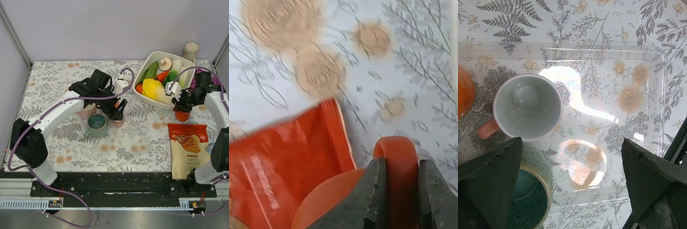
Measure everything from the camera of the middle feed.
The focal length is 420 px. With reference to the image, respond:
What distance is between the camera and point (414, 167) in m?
0.141

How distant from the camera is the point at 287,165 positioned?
25.1 cm

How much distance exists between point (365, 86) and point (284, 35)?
0.188 ft

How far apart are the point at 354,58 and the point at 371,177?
0.148 meters

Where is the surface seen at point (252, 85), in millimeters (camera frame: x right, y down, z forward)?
(-53, -18, 261)

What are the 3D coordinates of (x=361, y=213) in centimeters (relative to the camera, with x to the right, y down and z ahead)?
(0.4, 2.2, 9.4)

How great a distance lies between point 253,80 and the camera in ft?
0.856

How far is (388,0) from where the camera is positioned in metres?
0.253

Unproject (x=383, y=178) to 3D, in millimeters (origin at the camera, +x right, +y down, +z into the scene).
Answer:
(12, 19, 121)

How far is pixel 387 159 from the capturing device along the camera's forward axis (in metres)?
0.141

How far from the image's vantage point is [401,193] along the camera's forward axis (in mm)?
135

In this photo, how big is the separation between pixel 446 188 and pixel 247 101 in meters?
0.178

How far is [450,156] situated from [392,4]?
10.6 centimetres

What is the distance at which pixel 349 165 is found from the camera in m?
0.261

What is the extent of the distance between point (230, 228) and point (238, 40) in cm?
11.0

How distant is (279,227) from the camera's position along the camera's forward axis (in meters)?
0.253

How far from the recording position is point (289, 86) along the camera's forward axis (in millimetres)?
262

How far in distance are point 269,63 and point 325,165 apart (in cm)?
7.0
